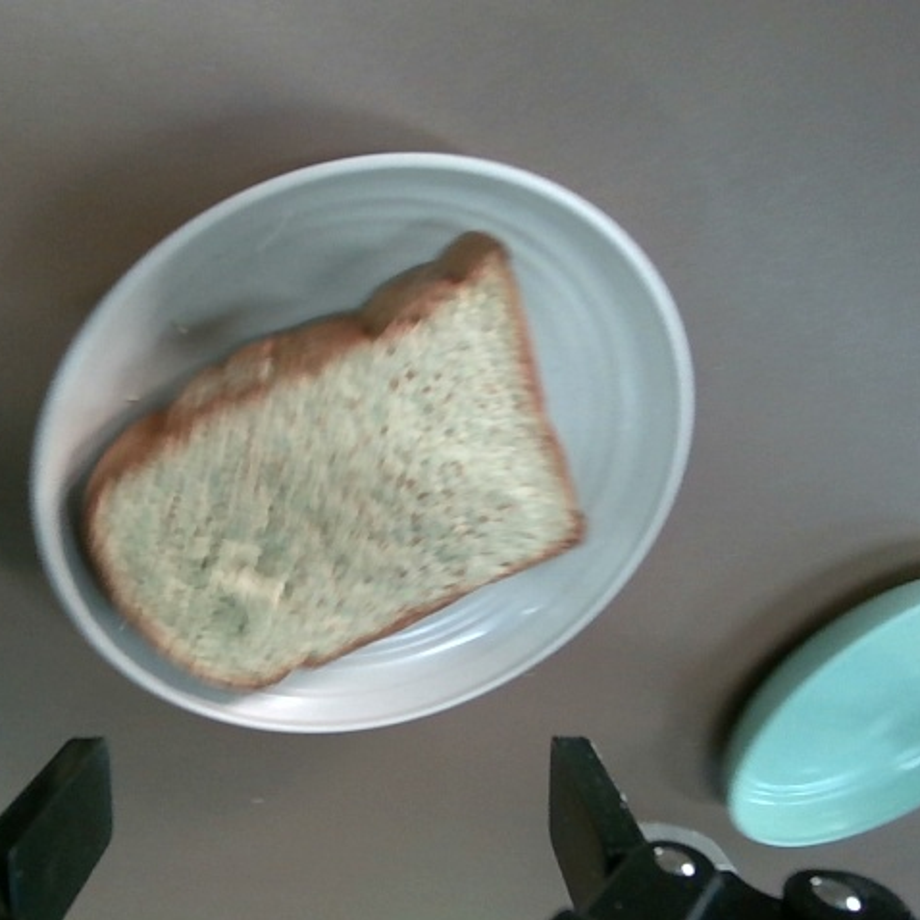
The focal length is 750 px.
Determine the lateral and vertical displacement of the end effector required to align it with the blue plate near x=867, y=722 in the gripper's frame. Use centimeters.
right by 28.6cm, down by 10.3cm
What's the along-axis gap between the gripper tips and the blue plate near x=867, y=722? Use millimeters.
248mm
